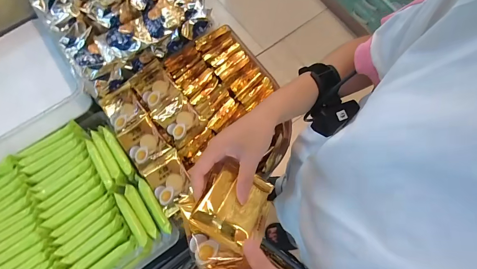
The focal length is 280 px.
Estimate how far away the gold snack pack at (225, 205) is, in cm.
33.2
